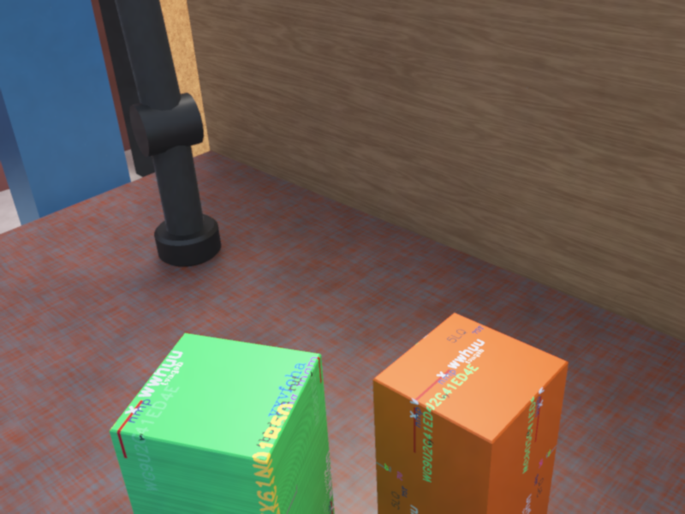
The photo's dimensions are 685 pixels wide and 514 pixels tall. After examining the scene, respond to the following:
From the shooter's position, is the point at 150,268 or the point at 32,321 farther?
the point at 150,268

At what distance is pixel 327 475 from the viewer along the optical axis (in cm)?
40.3

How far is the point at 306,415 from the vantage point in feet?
1.162

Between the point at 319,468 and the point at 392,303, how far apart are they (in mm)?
391

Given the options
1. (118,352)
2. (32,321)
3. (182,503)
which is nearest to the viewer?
(182,503)

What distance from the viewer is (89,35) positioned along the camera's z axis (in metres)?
1.920

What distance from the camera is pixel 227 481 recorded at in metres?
0.321

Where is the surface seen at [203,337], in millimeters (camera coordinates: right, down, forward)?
(-72, 42, 381)

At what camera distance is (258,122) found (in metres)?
1.037

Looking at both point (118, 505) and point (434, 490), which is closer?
point (434, 490)

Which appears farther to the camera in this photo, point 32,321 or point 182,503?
point 32,321

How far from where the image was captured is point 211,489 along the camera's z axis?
12.90 inches

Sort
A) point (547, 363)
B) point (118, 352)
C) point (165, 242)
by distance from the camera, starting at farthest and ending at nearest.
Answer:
point (165, 242)
point (118, 352)
point (547, 363)

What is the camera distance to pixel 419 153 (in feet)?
2.762

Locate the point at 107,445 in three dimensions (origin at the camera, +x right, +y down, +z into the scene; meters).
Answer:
(-0.197, 0.158, 0.614)

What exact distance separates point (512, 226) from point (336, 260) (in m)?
0.201

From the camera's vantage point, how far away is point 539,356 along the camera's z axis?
1.234 feet

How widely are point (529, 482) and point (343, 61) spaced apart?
1.971ft

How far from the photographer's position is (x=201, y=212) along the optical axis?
0.850 meters

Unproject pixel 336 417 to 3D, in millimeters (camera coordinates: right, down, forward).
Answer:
(-5, 138, 629)

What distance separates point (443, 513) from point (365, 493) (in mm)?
191

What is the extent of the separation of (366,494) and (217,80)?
0.697 meters

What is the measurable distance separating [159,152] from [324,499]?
1.607ft
